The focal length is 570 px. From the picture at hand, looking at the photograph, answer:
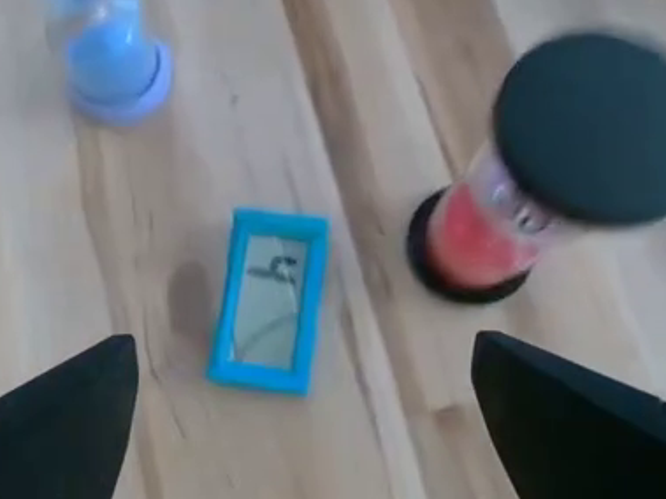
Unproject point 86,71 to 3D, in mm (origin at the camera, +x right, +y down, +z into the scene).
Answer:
(-93, -67, 204)

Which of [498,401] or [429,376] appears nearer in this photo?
[498,401]

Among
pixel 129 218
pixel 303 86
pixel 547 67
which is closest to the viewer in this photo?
pixel 547 67

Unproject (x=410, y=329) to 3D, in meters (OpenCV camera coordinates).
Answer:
(0.028, 0.030, 0.215)

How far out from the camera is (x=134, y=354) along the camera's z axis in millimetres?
99

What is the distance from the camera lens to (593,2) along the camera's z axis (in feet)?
0.851

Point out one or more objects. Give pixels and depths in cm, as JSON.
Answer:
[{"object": "blue hourglass", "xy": [113, 53], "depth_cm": 19.9}, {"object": "teal flat timer", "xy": [267, 322], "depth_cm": 19.9}]

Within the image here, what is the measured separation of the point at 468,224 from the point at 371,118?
0.249 ft

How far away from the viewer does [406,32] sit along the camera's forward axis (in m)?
0.249

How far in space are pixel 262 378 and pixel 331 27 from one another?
152 millimetres

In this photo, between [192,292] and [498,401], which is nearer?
[498,401]

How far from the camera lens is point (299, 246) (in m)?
0.207

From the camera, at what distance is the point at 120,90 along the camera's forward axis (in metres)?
0.214

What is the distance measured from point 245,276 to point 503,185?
0.099m

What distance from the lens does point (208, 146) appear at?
22.8 centimetres

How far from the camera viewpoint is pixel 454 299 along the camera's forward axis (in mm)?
217

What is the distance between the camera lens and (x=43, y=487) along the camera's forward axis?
64 mm

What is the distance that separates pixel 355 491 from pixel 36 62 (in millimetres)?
217
